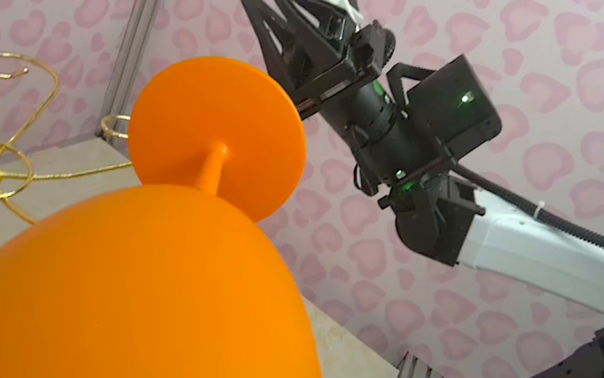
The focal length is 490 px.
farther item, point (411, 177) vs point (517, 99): point (517, 99)
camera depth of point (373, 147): 0.428 m
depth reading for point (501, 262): 0.427 m
